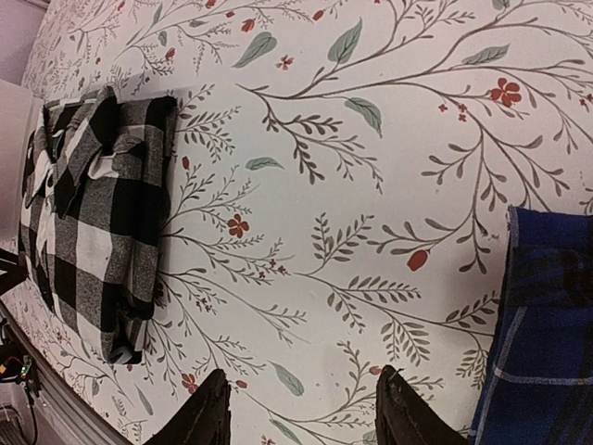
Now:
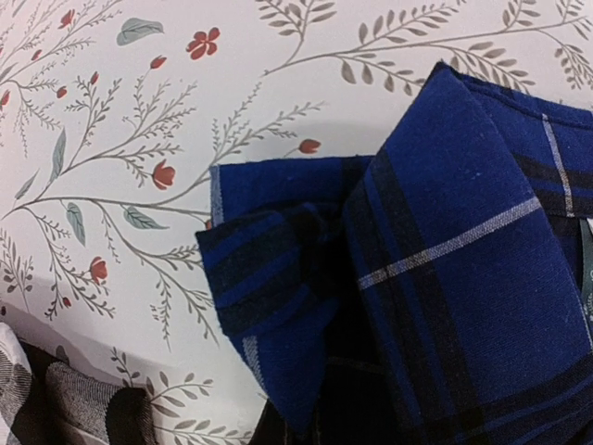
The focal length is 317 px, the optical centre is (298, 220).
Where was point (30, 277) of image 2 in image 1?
[127, 79]
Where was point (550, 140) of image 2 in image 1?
out of view
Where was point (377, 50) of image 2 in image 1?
out of view
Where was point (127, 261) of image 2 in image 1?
[186, 43]
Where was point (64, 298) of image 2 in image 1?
[146, 78]
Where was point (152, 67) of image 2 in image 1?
out of view
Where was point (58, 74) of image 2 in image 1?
out of view
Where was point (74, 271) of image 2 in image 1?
[156, 60]
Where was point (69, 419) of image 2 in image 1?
[126, 122]
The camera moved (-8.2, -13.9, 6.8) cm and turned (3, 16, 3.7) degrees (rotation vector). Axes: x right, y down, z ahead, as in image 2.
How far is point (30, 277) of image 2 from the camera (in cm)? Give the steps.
Same point in image 1: (127, 79)
Lens distortion: too large to triangulate
Estimated depth ~ 12.8 cm
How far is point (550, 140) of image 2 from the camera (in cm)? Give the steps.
Same point in image 1: out of view, so can't triangulate
Estimated depth ~ 8.8 cm
